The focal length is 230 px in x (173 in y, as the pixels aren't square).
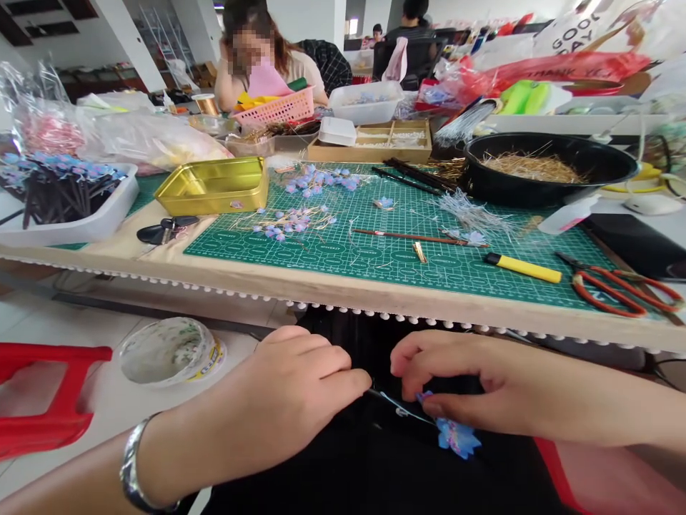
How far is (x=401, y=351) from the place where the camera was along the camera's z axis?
20.6 centimetres

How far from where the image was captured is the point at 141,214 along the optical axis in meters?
0.396

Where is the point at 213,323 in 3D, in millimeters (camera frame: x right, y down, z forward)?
(-588, 397, 939)

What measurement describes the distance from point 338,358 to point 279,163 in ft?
2.012

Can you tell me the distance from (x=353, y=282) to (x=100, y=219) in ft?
1.427

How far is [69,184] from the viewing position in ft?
1.048

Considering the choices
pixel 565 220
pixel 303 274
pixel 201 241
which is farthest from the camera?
pixel 565 220

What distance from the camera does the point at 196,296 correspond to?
3.649 ft

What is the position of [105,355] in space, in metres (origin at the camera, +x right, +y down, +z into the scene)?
(-1.071, 0.591, 0.851)

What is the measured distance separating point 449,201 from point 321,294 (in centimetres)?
32.7

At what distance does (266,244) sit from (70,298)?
1.388 metres

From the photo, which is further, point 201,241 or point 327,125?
point 327,125

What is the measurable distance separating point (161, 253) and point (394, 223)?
395 millimetres

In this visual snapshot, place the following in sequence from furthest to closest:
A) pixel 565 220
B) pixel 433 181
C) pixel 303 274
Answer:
pixel 433 181, pixel 565 220, pixel 303 274

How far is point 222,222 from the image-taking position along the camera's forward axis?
0.386 metres

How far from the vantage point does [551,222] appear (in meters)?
0.404

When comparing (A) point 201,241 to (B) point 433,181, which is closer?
(A) point 201,241

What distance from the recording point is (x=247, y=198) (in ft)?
1.266

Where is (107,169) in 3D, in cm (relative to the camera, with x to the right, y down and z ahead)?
(-44.6, -22.2, 36.0)

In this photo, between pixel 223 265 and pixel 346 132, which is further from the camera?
pixel 346 132

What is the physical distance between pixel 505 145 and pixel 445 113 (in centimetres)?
34.1

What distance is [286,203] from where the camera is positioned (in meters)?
0.442

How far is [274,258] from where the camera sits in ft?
1.078
